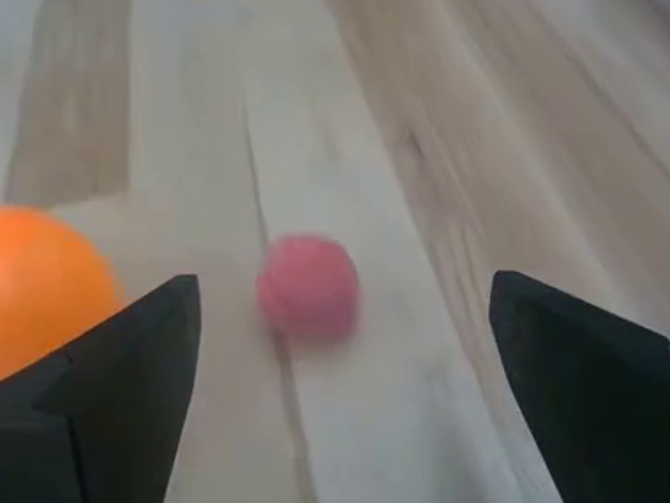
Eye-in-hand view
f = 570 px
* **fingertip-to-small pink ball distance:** 2.7 cm
